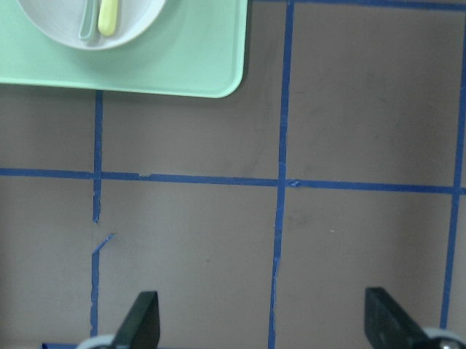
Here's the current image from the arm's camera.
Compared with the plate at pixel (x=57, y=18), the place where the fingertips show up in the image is lower.
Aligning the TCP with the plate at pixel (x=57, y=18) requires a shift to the left.
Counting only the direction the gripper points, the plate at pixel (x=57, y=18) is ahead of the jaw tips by 11 inches.
